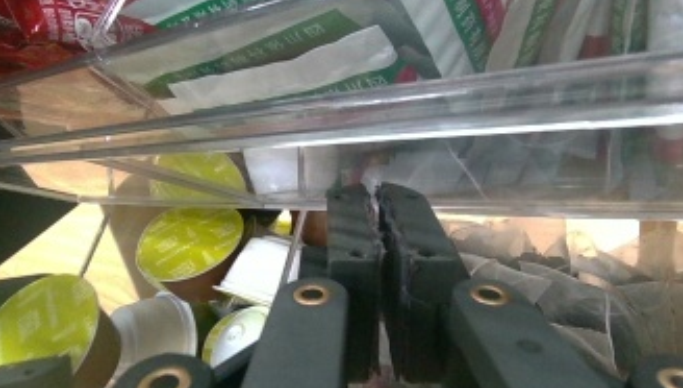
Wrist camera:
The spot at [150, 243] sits 22.1 centimeters from the camera.
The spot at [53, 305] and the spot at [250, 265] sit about 7.5 centimeters from each other.
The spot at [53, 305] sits 16.5 centimeters from the camera.
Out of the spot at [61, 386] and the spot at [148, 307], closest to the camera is the spot at [61, 386].
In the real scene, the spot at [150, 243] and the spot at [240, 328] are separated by 6.4 centimeters, point to point.
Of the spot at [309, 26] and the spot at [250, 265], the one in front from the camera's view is the spot at [309, 26].
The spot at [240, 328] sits 19.8 centimeters from the camera.
